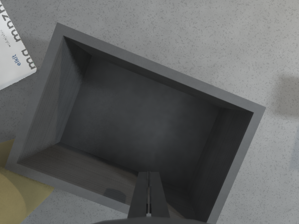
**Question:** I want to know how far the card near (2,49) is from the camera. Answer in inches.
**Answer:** approximately 7 inches

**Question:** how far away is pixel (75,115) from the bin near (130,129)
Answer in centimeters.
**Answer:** approximately 6 centimeters

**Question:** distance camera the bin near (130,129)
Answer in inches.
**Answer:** approximately 7 inches

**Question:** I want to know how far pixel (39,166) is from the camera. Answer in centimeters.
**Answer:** approximately 13 centimeters

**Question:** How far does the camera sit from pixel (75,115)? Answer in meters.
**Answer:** approximately 0.18 meters

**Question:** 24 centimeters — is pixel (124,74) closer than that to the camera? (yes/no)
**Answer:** yes

